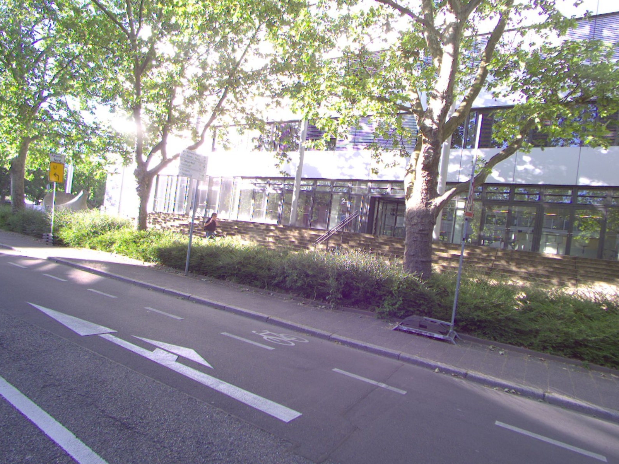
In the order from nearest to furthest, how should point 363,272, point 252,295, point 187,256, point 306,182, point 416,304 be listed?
point 416,304 → point 363,272 → point 252,295 → point 187,256 → point 306,182

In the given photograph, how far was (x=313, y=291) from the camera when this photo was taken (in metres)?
9.28

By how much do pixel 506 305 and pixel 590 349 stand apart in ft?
4.93

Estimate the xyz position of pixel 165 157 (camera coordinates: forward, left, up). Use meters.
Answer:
(15.35, 5.82, 2.88)

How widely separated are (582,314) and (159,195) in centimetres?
3177

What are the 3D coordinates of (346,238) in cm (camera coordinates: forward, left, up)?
(1785, -170, -32)

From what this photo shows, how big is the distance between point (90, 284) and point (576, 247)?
2218 cm

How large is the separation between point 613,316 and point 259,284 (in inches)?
302

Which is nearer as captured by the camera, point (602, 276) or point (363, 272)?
point (363, 272)

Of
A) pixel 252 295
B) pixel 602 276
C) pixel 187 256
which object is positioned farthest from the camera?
pixel 602 276

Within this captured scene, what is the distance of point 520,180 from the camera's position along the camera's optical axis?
1867 cm

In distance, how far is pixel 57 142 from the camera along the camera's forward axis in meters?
21.2

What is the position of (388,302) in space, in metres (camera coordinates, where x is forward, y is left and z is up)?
(8.24, -1.71, -1.47)

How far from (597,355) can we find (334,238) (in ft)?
40.6

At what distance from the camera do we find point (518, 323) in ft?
24.1

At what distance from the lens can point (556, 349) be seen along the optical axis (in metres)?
6.91

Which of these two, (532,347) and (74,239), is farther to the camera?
(74,239)

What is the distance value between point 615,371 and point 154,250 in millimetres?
11857

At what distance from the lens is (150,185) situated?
47.0 ft

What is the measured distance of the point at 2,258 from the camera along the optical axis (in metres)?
10.8

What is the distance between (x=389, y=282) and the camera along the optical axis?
8556 mm

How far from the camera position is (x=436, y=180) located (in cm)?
876
